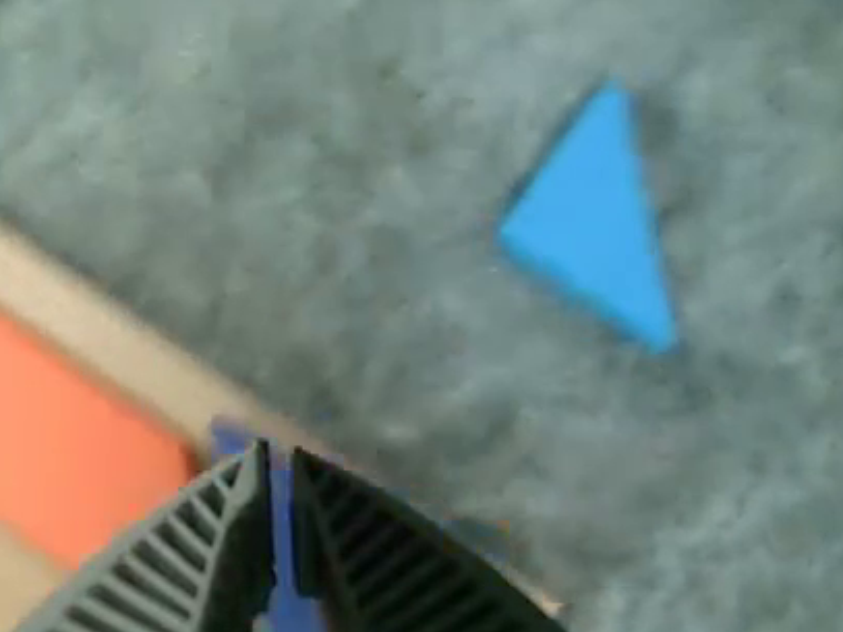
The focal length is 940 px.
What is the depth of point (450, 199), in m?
0.151
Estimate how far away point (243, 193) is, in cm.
15.3
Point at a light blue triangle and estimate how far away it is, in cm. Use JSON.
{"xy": [580, 228], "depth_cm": 14.4}
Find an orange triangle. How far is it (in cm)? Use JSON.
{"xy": [67, 463], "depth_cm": 13.9}
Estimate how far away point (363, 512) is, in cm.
11.2
